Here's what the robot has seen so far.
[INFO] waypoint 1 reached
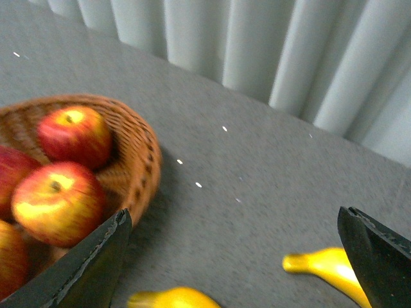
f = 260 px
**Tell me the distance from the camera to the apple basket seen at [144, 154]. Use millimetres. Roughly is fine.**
about 271 mm

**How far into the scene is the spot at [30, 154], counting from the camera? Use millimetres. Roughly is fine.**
about 314 mm

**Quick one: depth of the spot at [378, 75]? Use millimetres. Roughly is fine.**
about 341 mm

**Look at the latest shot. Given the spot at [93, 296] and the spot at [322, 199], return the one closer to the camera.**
the spot at [93, 296]

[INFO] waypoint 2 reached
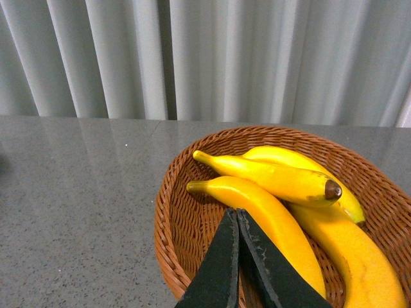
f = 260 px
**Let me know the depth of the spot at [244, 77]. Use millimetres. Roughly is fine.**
about 591 mm

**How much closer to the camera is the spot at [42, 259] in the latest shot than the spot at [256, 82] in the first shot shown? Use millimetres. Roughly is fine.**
187 mm

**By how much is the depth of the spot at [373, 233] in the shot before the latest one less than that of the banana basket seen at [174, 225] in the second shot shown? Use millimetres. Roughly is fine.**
174 mm

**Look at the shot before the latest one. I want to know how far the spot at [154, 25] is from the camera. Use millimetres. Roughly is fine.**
about 515 mm

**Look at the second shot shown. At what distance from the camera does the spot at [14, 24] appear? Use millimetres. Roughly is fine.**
about 541 mm

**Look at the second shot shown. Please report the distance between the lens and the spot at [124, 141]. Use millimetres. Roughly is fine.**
about 528 mm

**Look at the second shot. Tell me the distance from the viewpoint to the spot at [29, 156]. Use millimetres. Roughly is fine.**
about 479 mm

